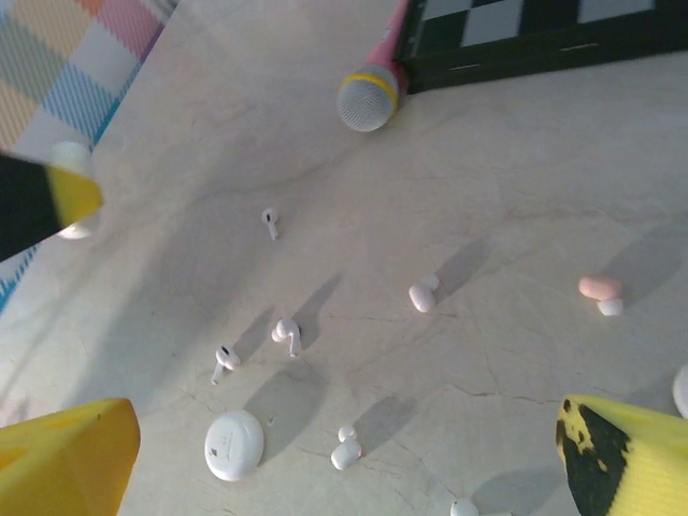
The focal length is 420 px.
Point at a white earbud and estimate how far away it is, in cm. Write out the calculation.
Position in the image: (287, 328)
Edge pixels: (277, 325), (300, 346)
Size in pixels = √((300 - 277)² + (346 - 325)²) = 31 px
True size ≈ 2.5 cm
Distance from the camera = focal length · true size / size in pixels = 420 · 2.5 / 31 = 33.9 cm
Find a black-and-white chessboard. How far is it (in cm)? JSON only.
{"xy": [455, 42], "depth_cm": 33.0}
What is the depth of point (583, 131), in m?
0.295
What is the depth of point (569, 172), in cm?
28.8
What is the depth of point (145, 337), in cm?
43.1
